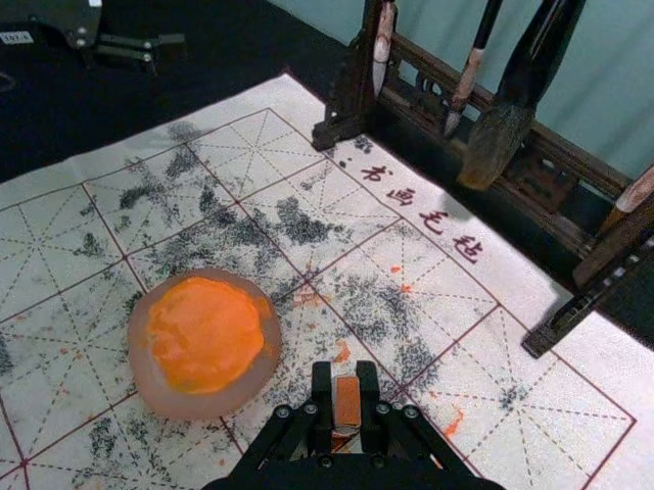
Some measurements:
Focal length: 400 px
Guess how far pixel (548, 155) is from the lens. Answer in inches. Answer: around 10 inches
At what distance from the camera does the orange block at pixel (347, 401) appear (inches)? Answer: around 6 inches
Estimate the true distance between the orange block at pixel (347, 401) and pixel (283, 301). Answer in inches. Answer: around 6 inches
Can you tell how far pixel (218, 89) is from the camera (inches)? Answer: around 18 inches
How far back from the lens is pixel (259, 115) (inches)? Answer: around 16 inches
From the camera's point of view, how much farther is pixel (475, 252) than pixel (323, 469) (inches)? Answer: around 9 inches
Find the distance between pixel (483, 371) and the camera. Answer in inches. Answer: around 10 inches
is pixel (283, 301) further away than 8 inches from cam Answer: yes
